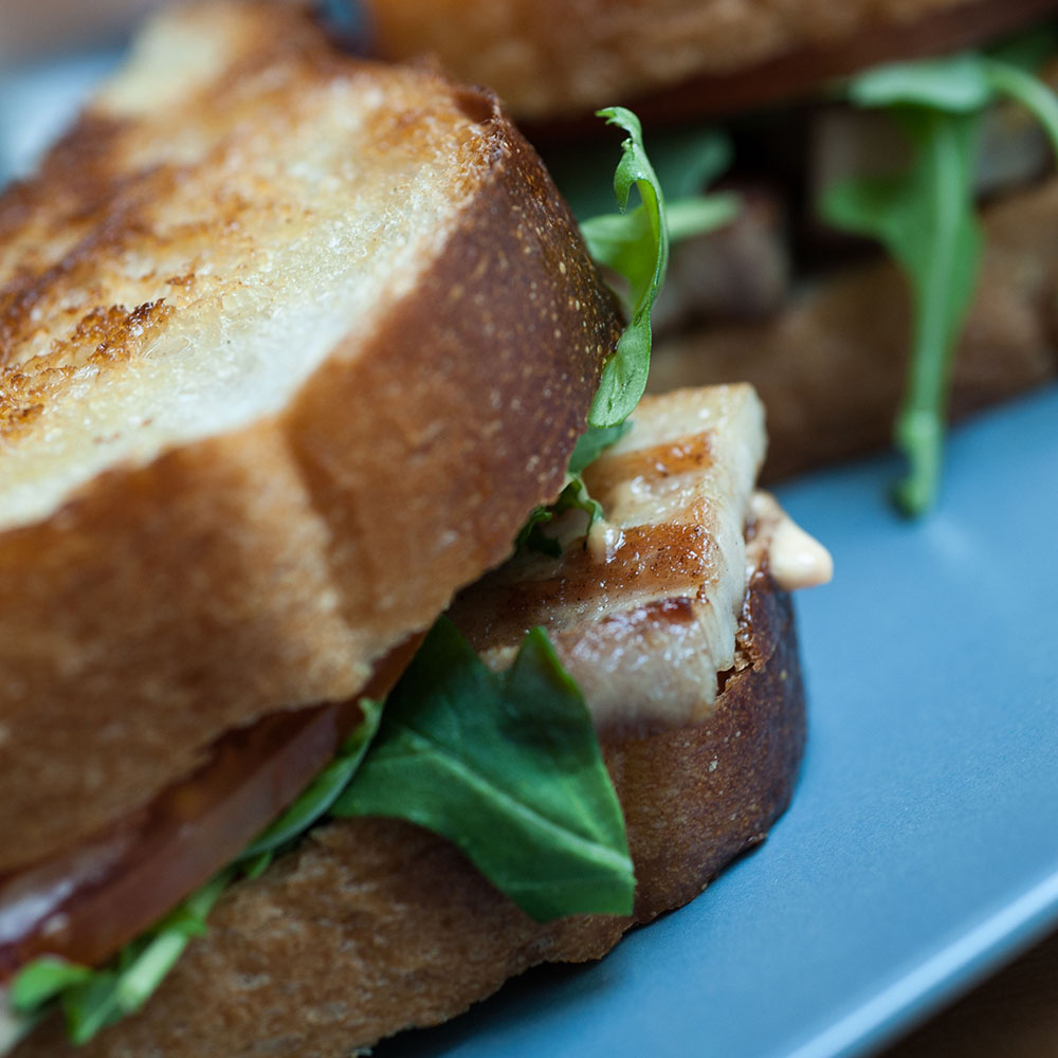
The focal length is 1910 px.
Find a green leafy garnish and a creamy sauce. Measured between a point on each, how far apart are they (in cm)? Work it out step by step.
Green leafy garnish: at (931, 270), depth ~ 21.9 cm
Creamy sauce: at (786, 548), depth ~ 16.8 cm
Offset across the image ~ 3.9 cm
Depth offset = 21.9 - 16.8 = 5.1 cm
Distance = sqrt(offset across the image**2 + depth offset**2) = sqrt(3.9**2 + 5.1**2) = 6.4 cm
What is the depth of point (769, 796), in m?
0.164
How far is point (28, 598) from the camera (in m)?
0.136
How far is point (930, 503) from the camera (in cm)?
21.5
